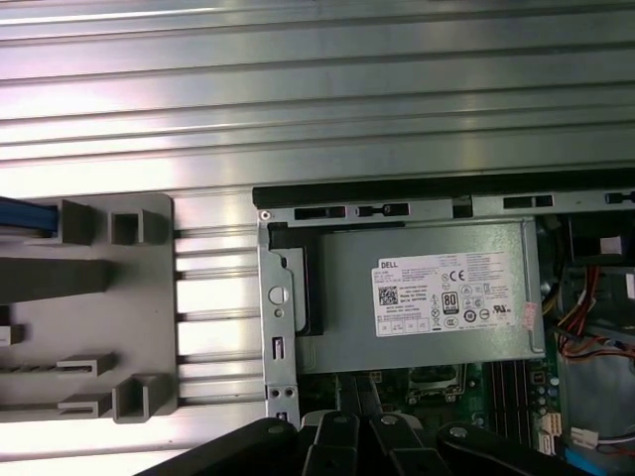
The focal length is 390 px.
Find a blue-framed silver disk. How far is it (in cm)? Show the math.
Location: (20, 216)
Opposite edges: (26, 228), (30, 203)
Size in pixels = √((30 − 26)² + (228 − 203)²) = 25 px
Actual size ≈ 2.0 cm
Distance = focal length × actual size ÷ size in pixels = 390 × 2.0 ÷ 25 = 31.2 cm
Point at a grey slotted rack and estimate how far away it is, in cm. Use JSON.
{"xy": [154, 297], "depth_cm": 36.8}
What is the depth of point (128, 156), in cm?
37.8
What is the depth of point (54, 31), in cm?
38.2
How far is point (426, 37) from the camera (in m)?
0.383
